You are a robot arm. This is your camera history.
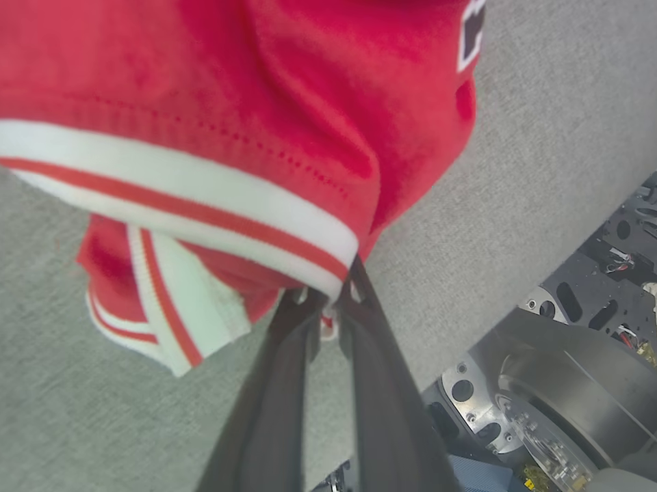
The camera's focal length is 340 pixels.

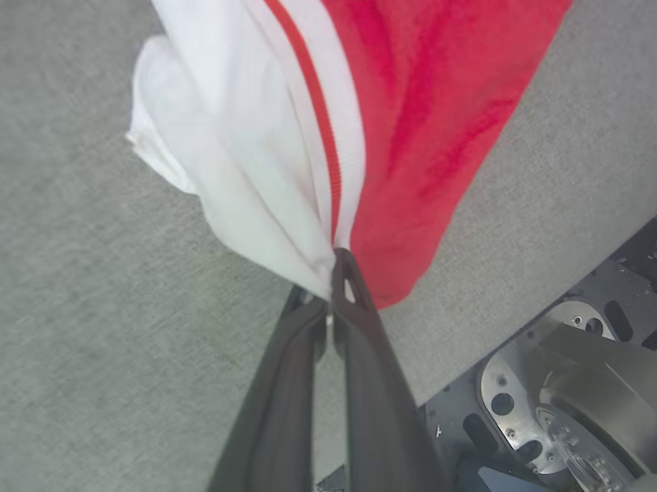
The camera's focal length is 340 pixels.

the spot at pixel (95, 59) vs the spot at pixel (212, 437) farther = spot at pixel (212, 437)
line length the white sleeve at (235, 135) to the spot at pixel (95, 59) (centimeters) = 6.2
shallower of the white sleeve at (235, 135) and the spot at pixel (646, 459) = white sleeve at (235, 135)
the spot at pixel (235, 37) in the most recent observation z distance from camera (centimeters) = 11.3
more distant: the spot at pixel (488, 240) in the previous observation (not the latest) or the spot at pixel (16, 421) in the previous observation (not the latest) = spot at pixel (488, 240) in the previous observation (not the latest)
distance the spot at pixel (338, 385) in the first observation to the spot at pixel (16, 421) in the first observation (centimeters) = 10.6
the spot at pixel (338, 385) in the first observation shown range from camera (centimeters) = 13.8
